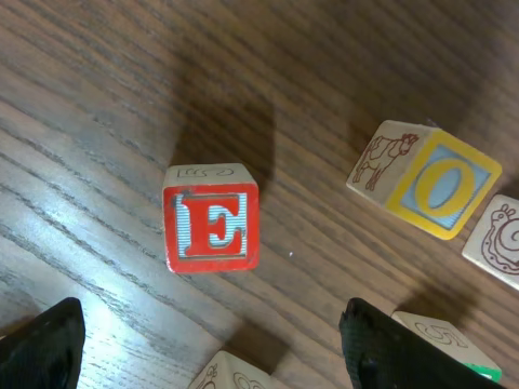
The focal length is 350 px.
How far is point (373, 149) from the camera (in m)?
0.132
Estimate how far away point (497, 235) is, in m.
0.140
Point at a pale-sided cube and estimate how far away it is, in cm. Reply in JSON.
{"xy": [422, 173], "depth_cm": 11.1}
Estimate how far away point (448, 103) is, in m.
0.135
